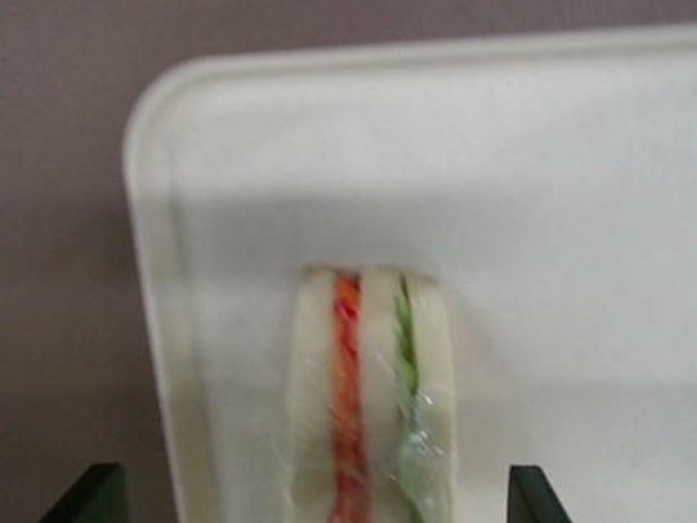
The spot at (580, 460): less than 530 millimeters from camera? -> yes
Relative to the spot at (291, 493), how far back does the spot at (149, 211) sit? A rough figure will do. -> 32 millimeters
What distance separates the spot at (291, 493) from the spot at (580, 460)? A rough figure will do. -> 107 millimeters
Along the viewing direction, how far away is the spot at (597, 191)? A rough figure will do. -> 205 millimeters
